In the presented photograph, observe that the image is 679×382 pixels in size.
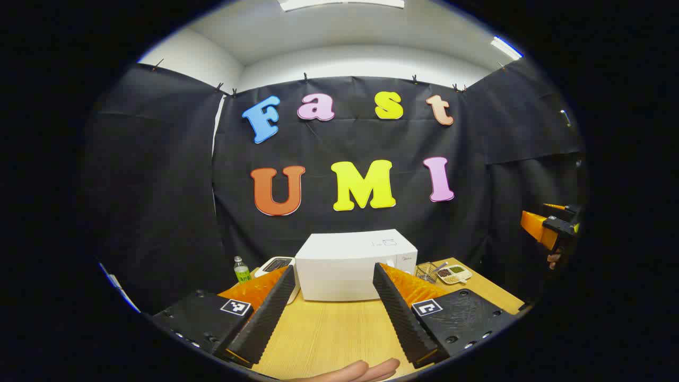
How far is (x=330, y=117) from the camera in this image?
0.897 meters

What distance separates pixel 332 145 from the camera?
35.23 inches

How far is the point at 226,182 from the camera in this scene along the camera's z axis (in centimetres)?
81.0

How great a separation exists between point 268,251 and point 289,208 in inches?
12.09

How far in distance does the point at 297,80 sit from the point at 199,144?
2.589 feet

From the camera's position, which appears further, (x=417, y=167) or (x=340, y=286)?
(x=417, y=167)

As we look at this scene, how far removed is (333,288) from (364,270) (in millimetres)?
126

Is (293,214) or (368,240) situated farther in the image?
(293,214)

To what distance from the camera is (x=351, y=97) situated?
89.2 cm

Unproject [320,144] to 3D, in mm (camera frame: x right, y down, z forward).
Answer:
(-93, -312, 894)

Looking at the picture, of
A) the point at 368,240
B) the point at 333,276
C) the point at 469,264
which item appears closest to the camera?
the point at 333,276

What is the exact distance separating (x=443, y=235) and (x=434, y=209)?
188 millimetres

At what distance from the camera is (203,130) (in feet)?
2.278

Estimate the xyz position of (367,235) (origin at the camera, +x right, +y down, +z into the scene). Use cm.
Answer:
(12.7, 19.4, 67.2)

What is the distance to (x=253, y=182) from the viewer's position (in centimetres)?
85.9

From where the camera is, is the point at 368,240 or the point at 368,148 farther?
the point at 368,148

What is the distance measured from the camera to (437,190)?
2.702 feet

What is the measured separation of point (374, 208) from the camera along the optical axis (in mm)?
867

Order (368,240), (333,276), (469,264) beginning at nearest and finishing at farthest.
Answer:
(333,276) → (368,240) → (469,264)

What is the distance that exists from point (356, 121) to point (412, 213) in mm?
667

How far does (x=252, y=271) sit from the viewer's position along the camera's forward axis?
32.45 inches

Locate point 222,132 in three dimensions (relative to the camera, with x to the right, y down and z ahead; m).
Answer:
(-0.714, -0.439, 0.816)

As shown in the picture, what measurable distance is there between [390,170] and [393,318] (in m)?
0.871
